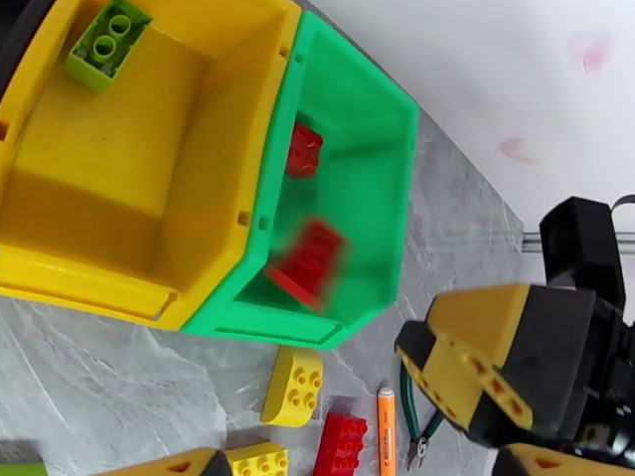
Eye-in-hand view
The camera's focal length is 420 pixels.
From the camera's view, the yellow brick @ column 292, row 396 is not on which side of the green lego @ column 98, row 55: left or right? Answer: left
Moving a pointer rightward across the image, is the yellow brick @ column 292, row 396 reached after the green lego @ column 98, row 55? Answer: yes
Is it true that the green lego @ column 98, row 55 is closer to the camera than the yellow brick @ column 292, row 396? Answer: yes
